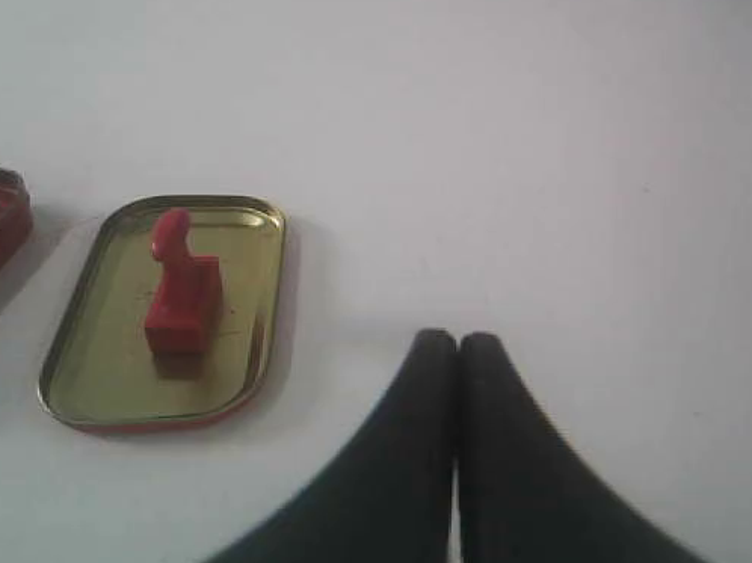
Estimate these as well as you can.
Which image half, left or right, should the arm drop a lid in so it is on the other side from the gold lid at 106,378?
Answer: Right
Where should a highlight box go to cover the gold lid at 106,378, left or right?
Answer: Left
